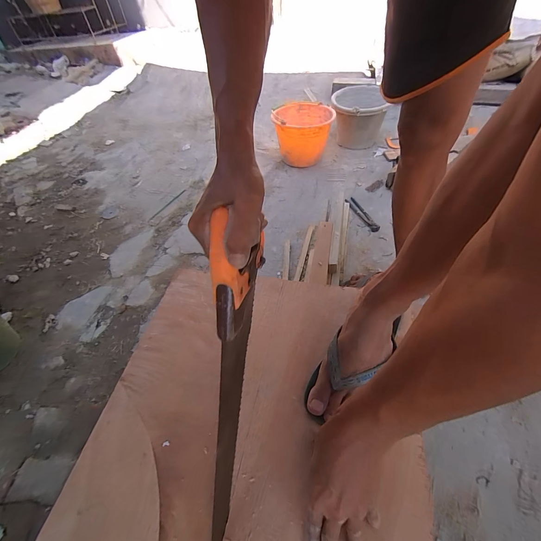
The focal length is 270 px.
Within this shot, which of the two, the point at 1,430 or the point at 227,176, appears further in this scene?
the point at 1,430

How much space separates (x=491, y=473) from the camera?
1.834 feet

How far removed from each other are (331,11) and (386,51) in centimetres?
194.3

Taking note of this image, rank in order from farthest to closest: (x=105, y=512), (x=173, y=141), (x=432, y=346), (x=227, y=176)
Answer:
(x=173, y=141) → (x=105, y=512) → (x=227, y=176) → (x=432, y=346)

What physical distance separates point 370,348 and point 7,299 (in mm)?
1184

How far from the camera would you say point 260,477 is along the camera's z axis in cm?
38.7

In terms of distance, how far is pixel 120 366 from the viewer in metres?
0.77

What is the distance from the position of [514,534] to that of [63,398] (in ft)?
3.36

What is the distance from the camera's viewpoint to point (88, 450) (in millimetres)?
428

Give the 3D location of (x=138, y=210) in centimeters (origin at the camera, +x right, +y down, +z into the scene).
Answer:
(-61.9, -28.2, 128.1)

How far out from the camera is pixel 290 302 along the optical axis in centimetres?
56.2

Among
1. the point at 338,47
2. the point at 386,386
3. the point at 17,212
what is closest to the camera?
the point at 386,386

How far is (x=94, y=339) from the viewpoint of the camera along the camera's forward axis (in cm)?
83.8

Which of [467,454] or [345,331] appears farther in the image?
[467,454]

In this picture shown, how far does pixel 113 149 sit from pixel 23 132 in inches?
28.80

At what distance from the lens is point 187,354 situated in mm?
521

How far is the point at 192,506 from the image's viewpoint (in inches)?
14.75

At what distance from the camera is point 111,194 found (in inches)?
53.02

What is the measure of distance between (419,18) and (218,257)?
48.6 centimetres

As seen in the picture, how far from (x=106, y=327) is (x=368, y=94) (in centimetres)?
155.1

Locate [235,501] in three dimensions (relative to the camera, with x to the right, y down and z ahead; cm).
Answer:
(-4.7, 31.4, 37.0)

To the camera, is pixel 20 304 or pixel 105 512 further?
pixel 20 304

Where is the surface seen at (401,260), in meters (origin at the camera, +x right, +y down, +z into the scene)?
(0.175, -0.014, 0.366)
